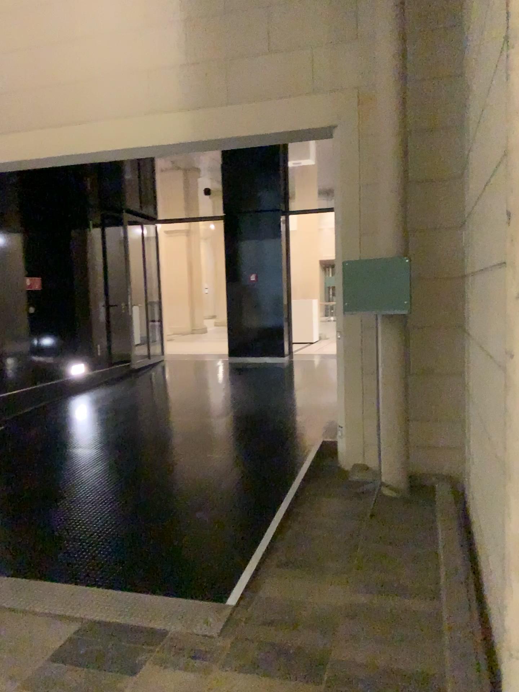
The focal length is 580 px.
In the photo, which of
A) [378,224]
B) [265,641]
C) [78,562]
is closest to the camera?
[265,641]

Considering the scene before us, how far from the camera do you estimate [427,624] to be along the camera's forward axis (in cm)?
267

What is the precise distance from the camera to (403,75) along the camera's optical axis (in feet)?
13.8

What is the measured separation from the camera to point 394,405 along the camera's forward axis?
4.41 m

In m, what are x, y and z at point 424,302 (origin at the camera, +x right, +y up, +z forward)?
(1.36, 0.34, 4.79)

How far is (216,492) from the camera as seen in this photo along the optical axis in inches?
168

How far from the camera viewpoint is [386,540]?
3613mm

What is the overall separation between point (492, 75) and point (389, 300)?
192 centimetres

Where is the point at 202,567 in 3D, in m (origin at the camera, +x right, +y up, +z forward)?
(-0.33, -1.27, 3.27)

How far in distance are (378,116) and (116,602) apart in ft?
12.0

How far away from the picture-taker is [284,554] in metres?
3.48

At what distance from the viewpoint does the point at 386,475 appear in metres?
4.49

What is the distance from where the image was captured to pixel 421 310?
4.88 metres

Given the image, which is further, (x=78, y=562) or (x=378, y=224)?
(x=378, y=224)

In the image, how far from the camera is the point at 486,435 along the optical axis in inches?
101

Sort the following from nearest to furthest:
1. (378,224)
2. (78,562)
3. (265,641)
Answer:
(265,641) < (78,562) < (378,224)

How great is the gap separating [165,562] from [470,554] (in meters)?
1.72

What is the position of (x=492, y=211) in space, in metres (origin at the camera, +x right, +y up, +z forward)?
(0.89, 0.51, 2.21)

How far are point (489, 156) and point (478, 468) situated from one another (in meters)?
1.49

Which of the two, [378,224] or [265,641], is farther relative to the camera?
[378,224]

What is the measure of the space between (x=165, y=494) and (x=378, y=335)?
6.51ft

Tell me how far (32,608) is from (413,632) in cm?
187
